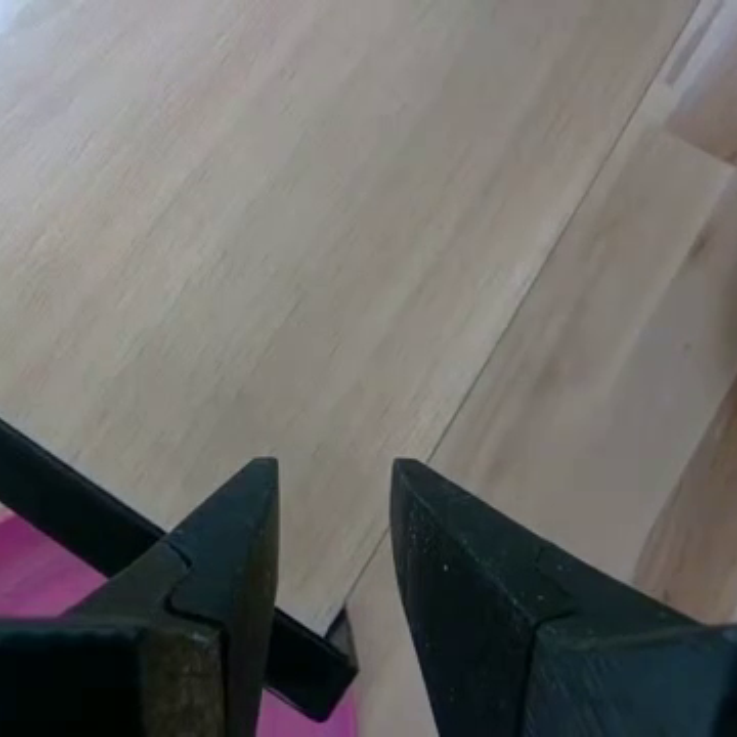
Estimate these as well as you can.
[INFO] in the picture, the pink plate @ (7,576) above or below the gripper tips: Below
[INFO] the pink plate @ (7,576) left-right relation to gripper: Left
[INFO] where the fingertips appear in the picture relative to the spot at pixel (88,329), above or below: Below
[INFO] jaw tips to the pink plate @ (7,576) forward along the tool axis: 14 centimetres
